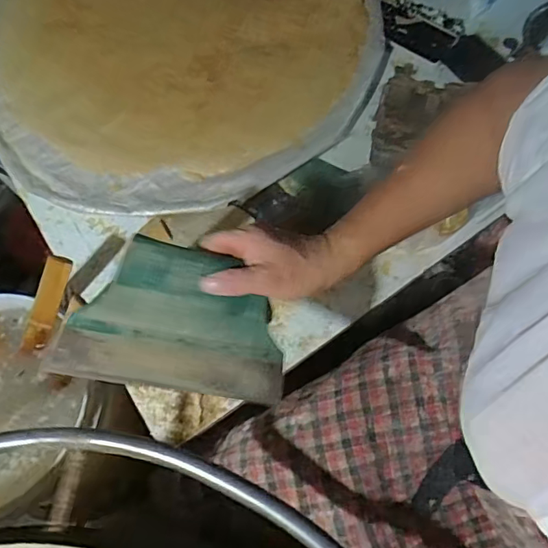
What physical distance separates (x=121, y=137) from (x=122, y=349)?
45.2 cm

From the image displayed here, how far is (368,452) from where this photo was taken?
548 mm

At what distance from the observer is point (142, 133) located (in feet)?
2.604

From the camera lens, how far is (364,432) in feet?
1.807

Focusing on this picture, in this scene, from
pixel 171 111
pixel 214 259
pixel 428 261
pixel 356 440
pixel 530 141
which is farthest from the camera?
pixel 171 111

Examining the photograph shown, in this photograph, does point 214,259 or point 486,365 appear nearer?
point 486,365

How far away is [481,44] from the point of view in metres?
0.855

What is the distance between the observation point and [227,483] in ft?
1.607

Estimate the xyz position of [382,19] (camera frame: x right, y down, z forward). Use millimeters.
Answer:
(181, -424, 839)

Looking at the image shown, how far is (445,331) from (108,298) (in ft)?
1.164

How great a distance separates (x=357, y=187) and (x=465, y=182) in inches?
11.81

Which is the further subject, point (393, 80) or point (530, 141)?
point (393, 80)

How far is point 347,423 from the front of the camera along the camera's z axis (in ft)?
1.830

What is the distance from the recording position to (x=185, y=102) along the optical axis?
80.7cm

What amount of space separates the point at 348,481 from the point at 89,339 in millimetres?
297

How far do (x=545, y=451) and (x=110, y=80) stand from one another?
786 mm

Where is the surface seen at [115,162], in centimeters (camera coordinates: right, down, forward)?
(-24.0, -17.0, 78.8)

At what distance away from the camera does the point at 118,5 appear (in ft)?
2.821

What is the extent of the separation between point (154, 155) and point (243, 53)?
0.753 ft

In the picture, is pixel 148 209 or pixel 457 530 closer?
pixel 457 530

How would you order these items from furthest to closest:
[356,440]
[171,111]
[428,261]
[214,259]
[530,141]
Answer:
[171,111] > [428,261] > [356,440] > [214,259] > [530,141]

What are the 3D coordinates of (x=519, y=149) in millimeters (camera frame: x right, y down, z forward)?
(157, -80, 325)

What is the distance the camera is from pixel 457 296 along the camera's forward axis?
58.5 cm
